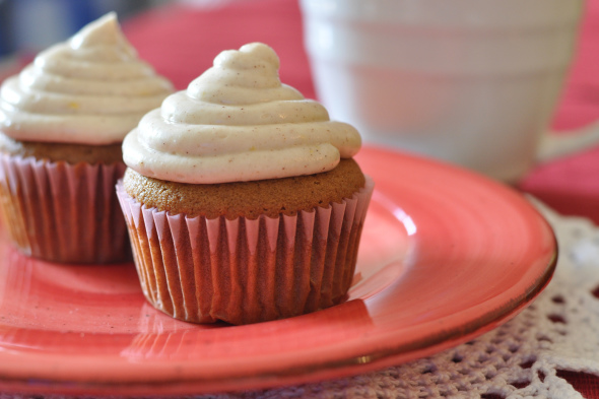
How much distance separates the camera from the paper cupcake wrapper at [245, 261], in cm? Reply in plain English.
Seen from the camera, the paper cupcake wrapper at [245, 261] lies at a depth of 28.6 centimeters.
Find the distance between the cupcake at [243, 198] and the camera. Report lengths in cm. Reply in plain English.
Measured from the camera, the cupcake at [243, 198] is 27.8 centimeters away.
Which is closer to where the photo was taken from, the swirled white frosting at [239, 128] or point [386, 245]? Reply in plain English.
Measured from the camera, the closer of the swirled white frosting at [239, 128] and point [386, 245] is the swirled white frosting at [239, 128].
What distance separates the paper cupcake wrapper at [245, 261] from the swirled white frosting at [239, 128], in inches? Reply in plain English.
Measured in 3D, the distance from the paper cupcake wrapper at [245, 261] to the swirled white frosting at [239, 128] is 1.4 inches.
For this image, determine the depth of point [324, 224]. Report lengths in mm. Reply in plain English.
Point [324, 224] appears at a camera distance of 287 millimeters.
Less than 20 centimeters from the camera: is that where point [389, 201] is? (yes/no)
No
